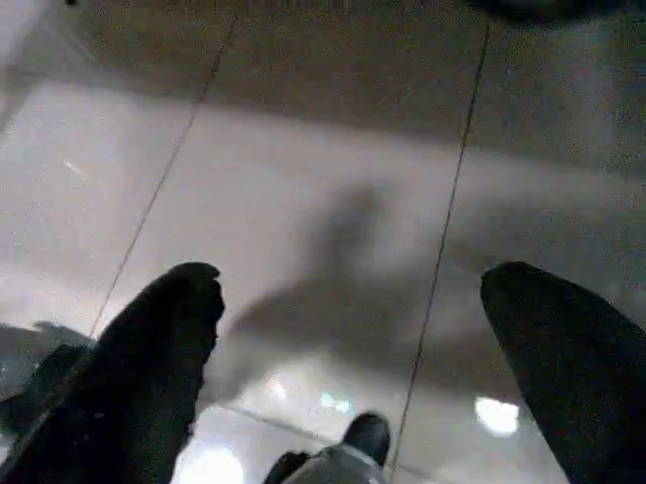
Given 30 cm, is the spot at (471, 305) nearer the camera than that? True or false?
false

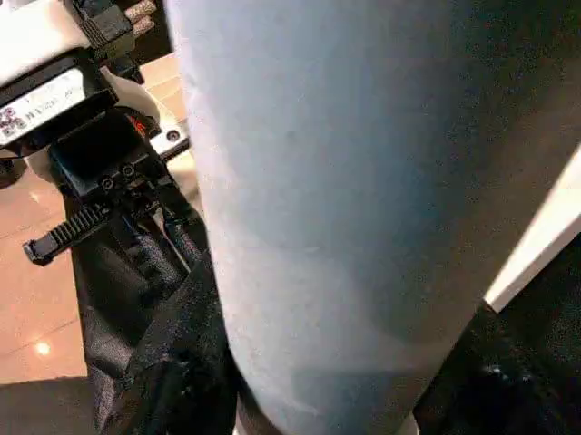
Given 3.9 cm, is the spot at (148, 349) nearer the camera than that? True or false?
false

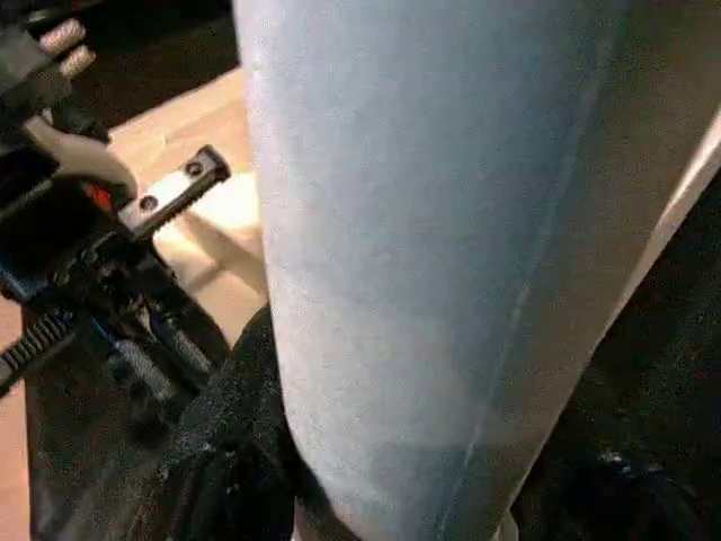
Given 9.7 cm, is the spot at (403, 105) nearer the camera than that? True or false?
true

